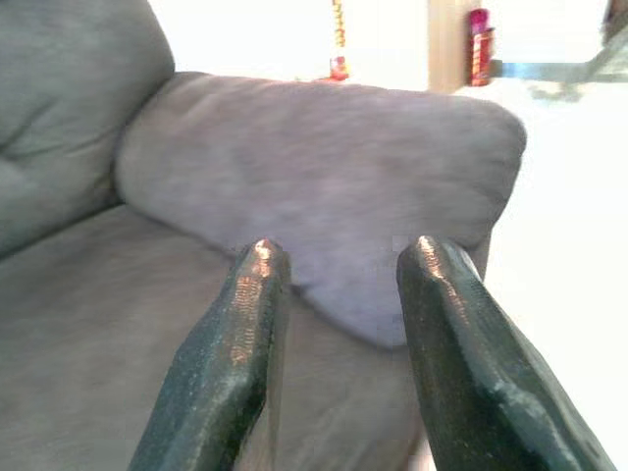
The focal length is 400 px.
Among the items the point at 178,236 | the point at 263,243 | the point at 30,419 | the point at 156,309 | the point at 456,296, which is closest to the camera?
the point at 456,296

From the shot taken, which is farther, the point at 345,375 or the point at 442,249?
the point at 345,375

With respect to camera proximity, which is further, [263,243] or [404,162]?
[404,162]

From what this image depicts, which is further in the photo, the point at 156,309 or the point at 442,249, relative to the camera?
the point at 156,309

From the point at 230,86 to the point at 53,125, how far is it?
0.266 meters

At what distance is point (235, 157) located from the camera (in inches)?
17.95

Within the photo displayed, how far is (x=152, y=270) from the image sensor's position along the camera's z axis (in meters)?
0.448

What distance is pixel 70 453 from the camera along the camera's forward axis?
298 mm

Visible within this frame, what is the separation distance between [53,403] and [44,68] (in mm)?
482

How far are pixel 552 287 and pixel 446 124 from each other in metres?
0.696

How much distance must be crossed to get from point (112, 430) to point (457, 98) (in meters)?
0.424

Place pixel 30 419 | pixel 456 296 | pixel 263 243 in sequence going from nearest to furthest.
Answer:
pixel 456 296
pixel 263 243
pixel 30 419

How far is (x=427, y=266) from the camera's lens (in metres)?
0.082

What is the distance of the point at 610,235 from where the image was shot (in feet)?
3.148

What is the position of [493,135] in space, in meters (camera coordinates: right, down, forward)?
(0.160, -0.084, 0.357)

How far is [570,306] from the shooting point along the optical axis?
2.737ft

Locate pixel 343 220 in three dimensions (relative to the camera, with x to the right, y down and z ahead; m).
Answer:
(0.025, -0.008, 0.346)

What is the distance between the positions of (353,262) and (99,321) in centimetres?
26.0

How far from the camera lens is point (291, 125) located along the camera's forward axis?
440 millimetres

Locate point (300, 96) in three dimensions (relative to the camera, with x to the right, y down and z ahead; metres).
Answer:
(-0.017, -0.160, 0.481)

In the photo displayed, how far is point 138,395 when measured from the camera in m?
0.325

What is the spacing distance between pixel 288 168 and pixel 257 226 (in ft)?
0.221

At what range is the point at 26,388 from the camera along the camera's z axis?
0.344 metres
